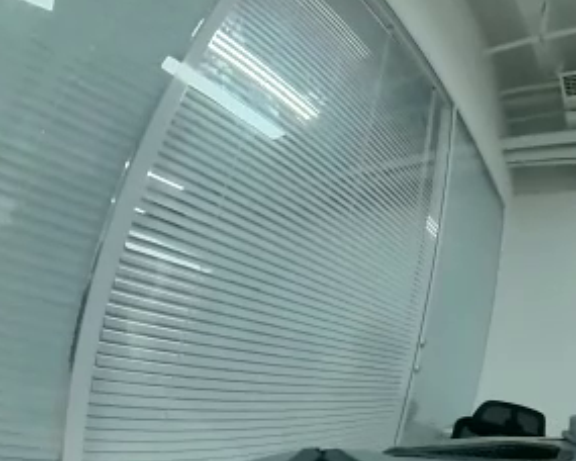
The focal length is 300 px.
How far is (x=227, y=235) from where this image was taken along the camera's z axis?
0.58m

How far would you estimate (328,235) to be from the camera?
747 millimetres

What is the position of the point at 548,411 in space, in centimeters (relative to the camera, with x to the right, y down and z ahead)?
(152.8, 97.5, 119.5)

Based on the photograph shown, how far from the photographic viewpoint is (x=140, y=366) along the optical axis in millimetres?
448

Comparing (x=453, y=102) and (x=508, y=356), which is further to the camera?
(x=508, y=356)

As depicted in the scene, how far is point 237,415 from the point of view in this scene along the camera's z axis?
54.1 centimetres

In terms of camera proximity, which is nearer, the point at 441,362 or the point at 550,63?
the point at 441,362

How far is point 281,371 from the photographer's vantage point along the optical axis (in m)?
0.62

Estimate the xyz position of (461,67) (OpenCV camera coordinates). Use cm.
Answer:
(87.3, -89.4, 143.2)

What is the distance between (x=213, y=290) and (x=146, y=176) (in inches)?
8.92

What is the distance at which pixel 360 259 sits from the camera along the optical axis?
0.82 metres

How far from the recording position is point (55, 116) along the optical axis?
409 millimetres

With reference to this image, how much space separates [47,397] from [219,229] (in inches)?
15.78

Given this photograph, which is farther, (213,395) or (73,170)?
(213,395)

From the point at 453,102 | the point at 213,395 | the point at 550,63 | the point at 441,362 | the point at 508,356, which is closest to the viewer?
the point at 213,395

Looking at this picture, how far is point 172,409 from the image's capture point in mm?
466

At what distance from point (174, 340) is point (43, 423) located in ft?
0.83

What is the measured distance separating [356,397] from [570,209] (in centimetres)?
205.3

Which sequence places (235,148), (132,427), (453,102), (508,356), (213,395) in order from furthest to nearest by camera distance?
(508,356), (453,102), (235,148), (213,395), (132,427)

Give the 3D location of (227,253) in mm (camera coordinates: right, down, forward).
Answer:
(-115, 42, 575)

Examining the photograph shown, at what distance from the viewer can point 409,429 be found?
945 millimetres

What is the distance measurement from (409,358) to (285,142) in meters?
0.83

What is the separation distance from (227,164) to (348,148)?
0.37 meters
